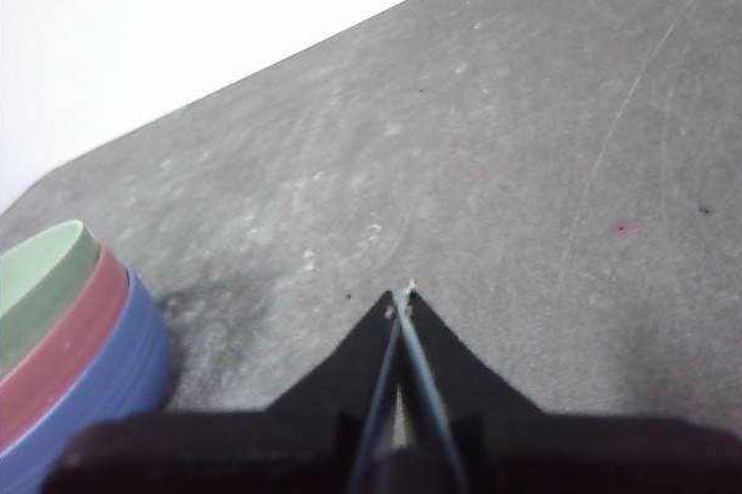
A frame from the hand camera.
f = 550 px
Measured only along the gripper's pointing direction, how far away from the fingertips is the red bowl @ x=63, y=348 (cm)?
10.9cm

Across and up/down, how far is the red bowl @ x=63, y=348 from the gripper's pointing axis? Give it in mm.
161mm left and 93mm down

